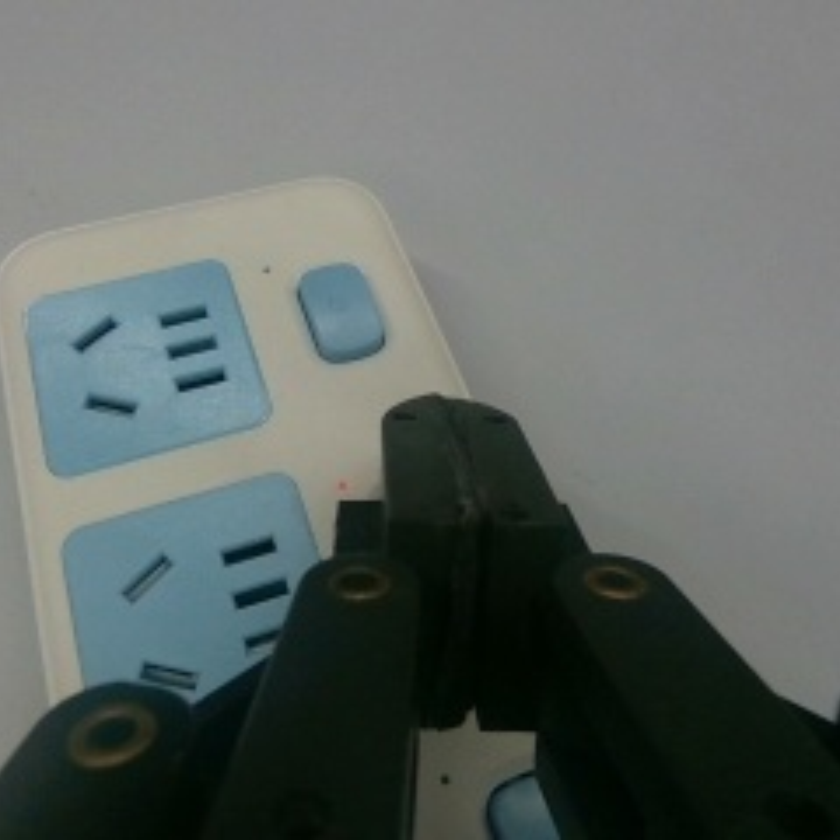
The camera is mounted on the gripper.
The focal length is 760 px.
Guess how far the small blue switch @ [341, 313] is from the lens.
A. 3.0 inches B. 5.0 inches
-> B
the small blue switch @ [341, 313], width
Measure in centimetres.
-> 1.2 centimetres
